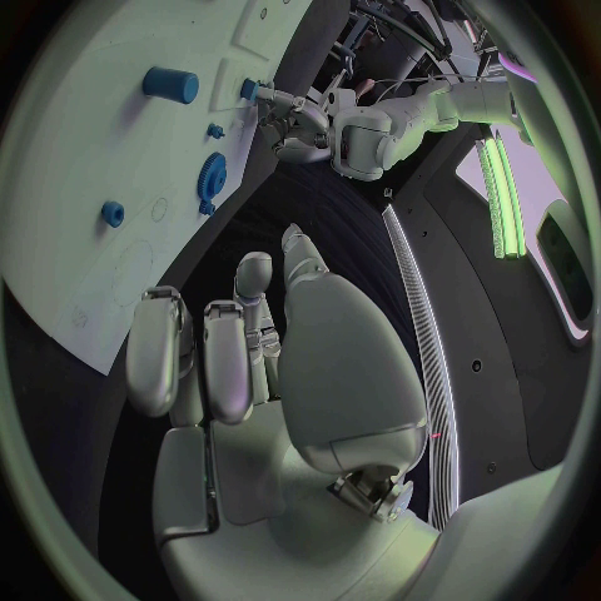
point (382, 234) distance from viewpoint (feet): 7
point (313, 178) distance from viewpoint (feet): 5
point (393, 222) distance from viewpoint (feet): 8
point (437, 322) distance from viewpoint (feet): 4
